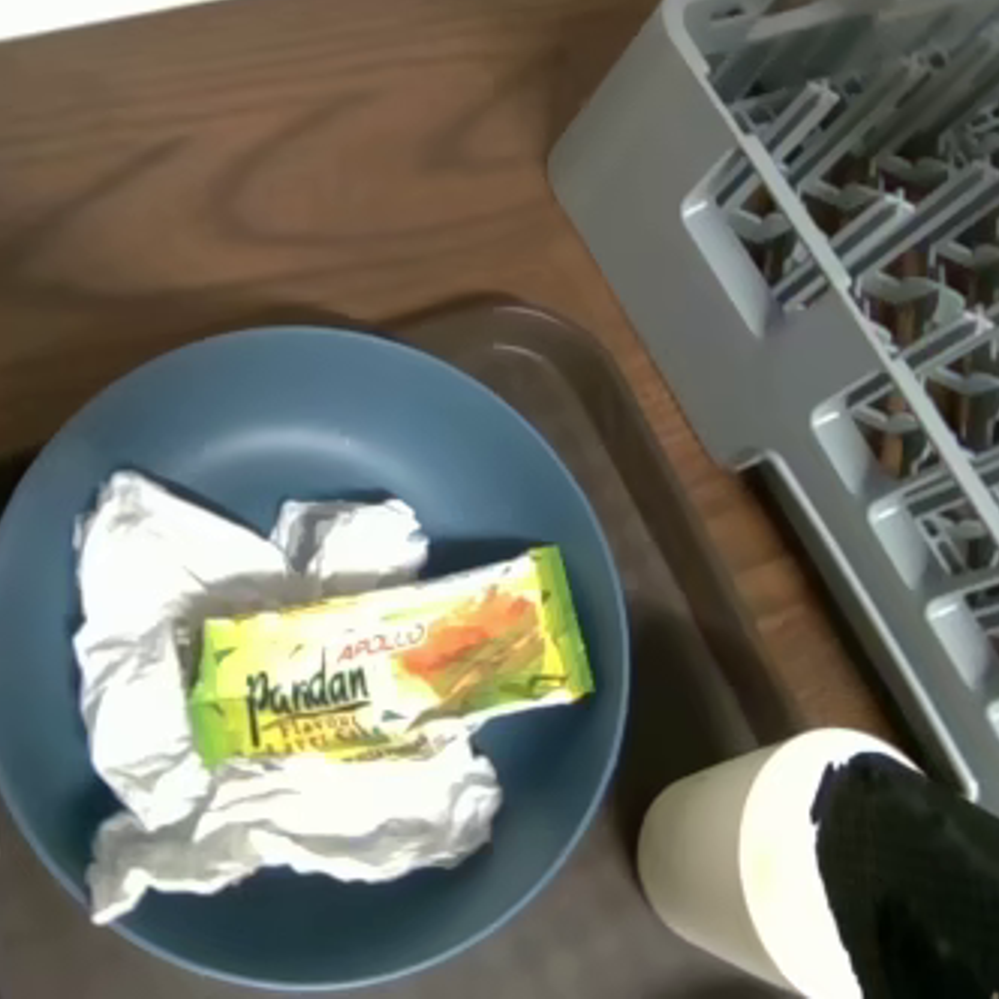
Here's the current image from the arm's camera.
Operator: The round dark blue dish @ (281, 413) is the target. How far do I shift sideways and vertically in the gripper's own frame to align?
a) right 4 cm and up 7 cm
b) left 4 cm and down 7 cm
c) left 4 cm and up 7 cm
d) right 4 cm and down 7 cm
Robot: b
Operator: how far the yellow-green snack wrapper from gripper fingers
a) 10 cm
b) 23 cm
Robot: b
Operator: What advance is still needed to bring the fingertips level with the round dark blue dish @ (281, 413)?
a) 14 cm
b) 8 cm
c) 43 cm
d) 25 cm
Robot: d
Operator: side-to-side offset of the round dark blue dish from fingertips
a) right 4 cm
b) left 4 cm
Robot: b
